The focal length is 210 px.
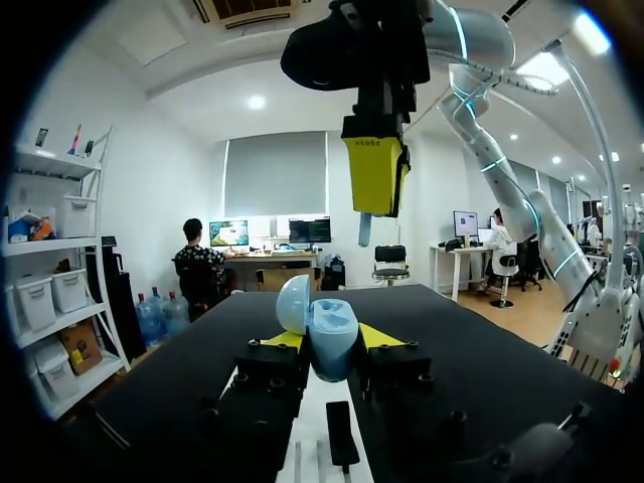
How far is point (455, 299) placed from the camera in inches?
83.26

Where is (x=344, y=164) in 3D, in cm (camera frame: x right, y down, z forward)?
(17.9, -116.0, 287.6)

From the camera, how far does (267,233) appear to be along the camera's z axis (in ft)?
9.355

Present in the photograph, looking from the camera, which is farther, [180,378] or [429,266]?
[429,266]

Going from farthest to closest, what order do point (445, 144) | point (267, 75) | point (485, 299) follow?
point (445, 144), point (485, 299), point (267, 75)

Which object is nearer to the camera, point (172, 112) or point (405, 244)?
point (172, 112)

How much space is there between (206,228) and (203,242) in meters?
0.219

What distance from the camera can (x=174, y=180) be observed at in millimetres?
2004

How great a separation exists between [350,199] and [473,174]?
2.141m

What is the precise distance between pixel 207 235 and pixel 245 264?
787 millimetres

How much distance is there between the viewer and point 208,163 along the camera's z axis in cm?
274.8

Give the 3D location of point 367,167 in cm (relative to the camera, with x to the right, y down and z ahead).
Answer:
(1.7, -3.7, 9.5)

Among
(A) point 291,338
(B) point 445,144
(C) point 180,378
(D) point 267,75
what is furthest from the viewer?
(B) point 445,144

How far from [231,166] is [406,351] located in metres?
3.369

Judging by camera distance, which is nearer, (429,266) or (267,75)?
(267,75)

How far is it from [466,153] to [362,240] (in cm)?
377.3

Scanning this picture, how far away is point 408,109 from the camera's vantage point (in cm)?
12.6

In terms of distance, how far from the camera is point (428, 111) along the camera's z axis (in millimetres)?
2032

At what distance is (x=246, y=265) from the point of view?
2.737 metres

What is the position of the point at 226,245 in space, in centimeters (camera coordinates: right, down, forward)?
(-139.5, -0.8, 257.4)

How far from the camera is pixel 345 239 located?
9.508ft

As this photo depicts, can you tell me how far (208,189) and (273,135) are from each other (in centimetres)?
129.2

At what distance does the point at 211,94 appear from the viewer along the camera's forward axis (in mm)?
1551
